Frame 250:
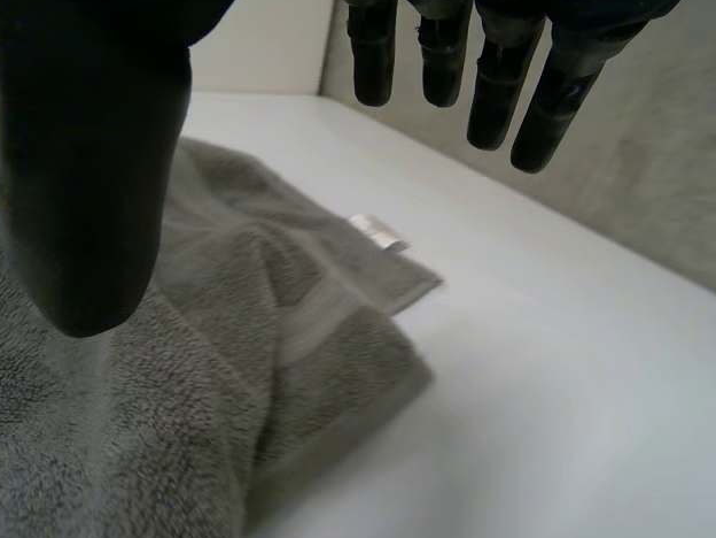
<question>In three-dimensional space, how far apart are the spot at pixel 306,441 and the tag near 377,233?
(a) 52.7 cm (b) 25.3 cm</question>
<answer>(b)</answer>
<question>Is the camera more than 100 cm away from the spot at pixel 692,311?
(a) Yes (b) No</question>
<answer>(b)</answer>
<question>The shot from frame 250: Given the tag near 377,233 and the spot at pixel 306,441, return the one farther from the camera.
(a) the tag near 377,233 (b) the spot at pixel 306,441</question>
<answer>(a)</answer>
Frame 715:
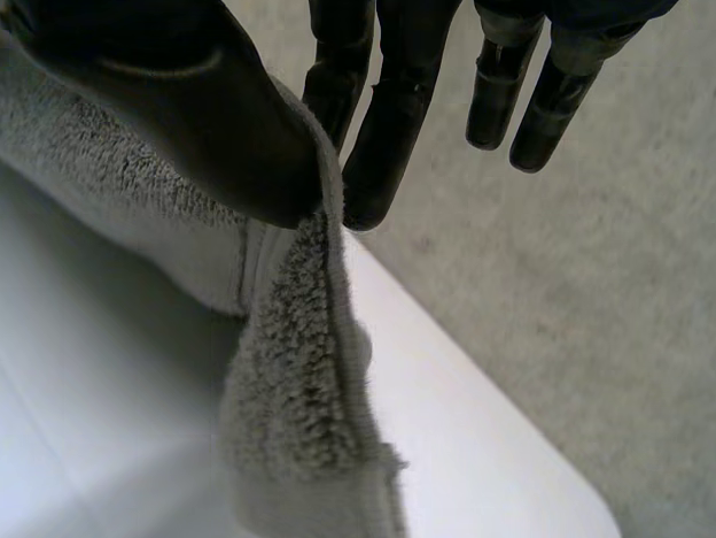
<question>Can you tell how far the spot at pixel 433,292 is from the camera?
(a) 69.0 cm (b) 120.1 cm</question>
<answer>(a)</answer>
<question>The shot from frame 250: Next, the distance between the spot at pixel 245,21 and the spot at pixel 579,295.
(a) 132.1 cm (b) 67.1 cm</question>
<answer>(b)</answer>
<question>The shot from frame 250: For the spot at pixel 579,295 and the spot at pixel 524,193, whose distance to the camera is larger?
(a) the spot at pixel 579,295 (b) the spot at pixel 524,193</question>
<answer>(b)</answer>
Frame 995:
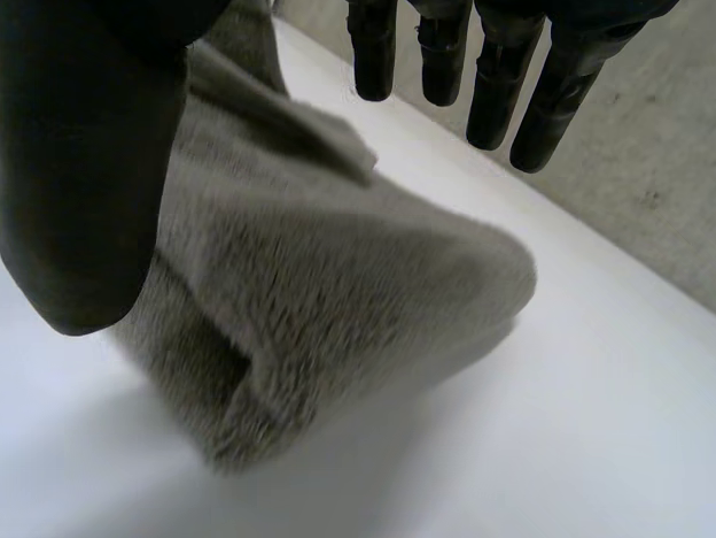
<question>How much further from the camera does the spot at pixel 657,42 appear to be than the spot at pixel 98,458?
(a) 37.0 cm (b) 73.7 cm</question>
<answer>(a)</answer>
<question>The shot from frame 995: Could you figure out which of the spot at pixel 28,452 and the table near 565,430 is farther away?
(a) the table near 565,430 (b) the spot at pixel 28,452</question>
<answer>(a)</answer>
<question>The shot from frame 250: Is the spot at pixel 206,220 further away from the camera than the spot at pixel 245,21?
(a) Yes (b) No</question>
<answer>(b)</answer>
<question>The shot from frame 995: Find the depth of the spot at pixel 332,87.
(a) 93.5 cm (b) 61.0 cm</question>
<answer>(b)</answer>
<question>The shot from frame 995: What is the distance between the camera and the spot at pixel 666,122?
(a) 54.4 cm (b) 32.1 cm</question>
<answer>(a)</answer>
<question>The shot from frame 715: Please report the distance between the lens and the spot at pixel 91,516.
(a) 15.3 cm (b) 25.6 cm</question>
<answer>(b)</answer>
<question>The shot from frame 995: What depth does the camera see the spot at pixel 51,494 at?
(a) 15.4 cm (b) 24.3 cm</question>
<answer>(a)</answer>
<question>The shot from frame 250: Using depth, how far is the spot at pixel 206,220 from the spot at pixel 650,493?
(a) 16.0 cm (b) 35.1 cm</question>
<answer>(b)</answer>
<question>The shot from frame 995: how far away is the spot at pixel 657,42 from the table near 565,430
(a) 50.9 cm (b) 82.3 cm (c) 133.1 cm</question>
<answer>(a)</answer>
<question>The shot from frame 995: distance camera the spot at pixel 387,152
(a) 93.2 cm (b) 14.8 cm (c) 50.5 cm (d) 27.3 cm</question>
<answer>(c)</answer>
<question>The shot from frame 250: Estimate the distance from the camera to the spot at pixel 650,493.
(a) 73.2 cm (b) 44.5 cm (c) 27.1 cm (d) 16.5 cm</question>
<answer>(c)</answer>
